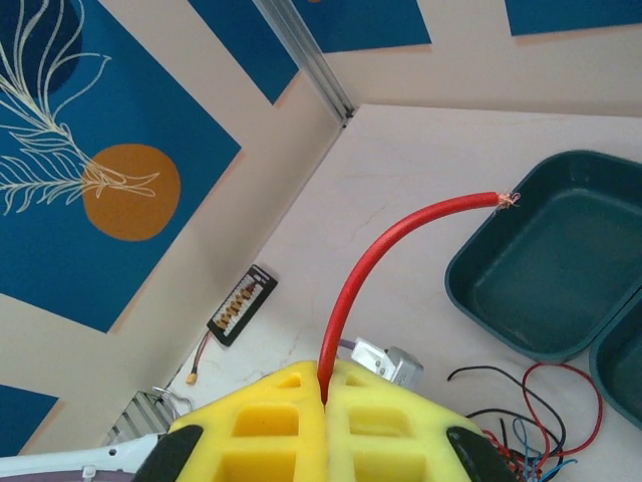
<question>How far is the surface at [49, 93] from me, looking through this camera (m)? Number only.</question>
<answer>0.534</answer>
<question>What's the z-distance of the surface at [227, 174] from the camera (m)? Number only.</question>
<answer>0.752</answer>
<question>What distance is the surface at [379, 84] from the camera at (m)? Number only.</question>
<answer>0.770</answer>
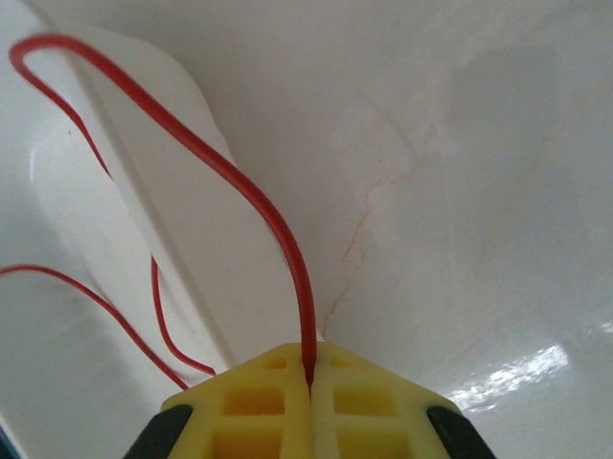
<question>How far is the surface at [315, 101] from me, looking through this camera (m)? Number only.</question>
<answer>0.132</answer>
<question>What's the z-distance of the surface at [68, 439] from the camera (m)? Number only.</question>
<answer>0.194</answer>
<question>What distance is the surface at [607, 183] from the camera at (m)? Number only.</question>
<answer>0.104</answer>
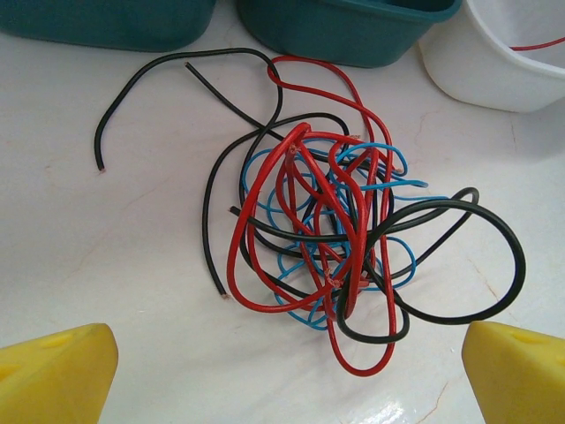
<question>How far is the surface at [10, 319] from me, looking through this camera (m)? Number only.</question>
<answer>0.154</answer>
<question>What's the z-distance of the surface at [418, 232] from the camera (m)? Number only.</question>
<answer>0.245</answer>
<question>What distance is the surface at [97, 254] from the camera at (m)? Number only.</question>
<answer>0.174</answer>
